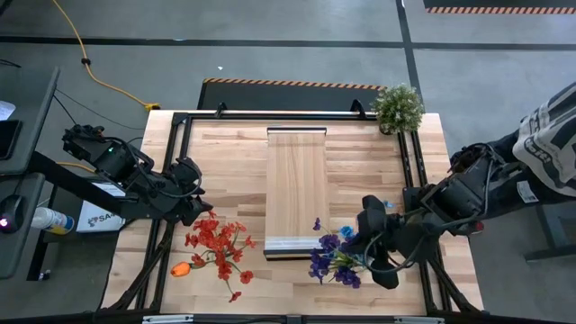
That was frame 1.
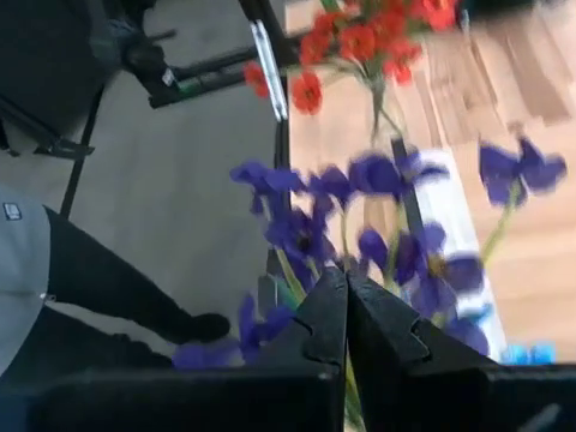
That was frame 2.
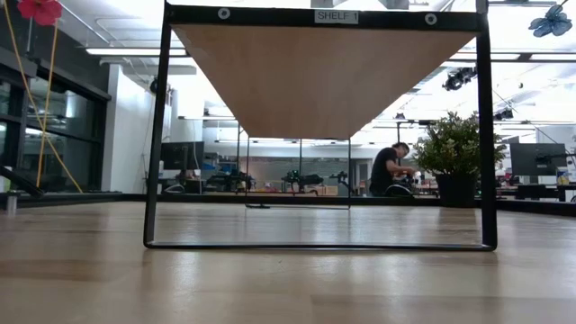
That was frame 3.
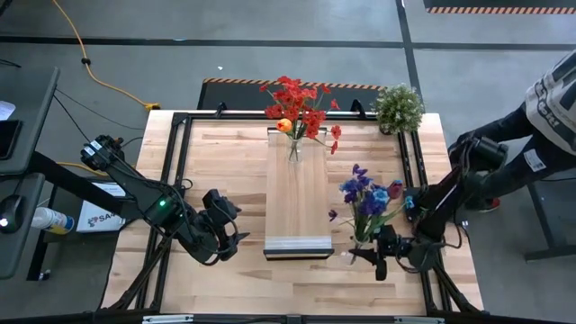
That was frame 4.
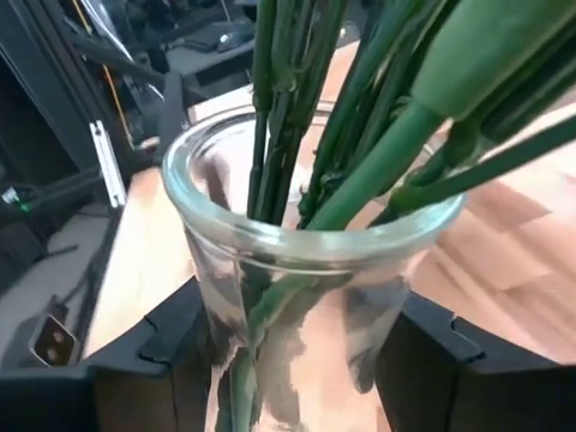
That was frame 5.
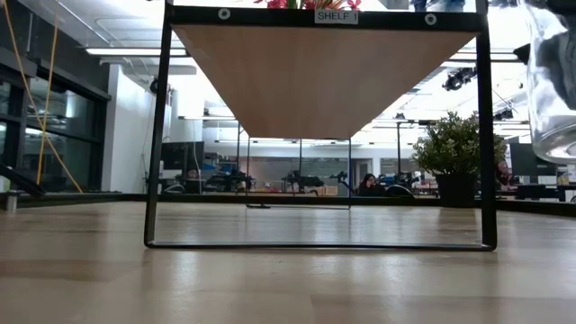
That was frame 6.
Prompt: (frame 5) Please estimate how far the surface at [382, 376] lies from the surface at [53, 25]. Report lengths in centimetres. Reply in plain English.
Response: As the crow flies, the surface at [382, 376] to the surface at [53, 25] is 65.8 centimeters.

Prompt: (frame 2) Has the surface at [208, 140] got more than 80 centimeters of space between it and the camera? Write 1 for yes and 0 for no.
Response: 1

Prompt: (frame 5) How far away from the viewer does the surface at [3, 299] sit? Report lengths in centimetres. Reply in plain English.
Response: The image puts the surface at [3, 299] at a depth of 212.2 centimeters.

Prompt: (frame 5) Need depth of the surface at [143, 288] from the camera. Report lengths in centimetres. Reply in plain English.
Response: The surface at [143, 288] lies at roughly 39.3 centimeters from the camera.

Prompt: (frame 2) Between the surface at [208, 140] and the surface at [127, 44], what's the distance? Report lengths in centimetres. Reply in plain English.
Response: The segment joining the surface at [208, 140] and the surface at [127, 44] has a length of 120.3 centimeters.

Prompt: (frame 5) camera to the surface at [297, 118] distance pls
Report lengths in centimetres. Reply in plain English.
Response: The camera's distance to the surface at [297, 118] comes out to 7.0 centimeters.

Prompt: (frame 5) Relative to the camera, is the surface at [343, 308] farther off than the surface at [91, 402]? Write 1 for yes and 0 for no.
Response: 1

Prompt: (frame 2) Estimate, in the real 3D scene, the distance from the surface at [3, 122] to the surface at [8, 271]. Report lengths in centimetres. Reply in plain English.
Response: The direct distance between the surface at [3, 122] and the surface at [8, 271] works out to 210.2 centimeters.

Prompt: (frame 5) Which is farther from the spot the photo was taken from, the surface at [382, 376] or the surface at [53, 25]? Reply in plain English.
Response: Out of the surface at [382, 376] and the surface at [53, 25], the one further from the camera is the surface at [53, 25].

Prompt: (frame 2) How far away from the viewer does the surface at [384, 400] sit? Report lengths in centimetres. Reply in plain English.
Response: In camera coordinates, the surface at [384, 400] has a depth of 6.9 centimeters.

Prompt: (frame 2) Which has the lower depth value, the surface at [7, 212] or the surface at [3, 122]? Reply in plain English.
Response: Comparing the surface at [7, 212] with the surface at [3, 122], the nearer to the camera is the surface at [7, 212].

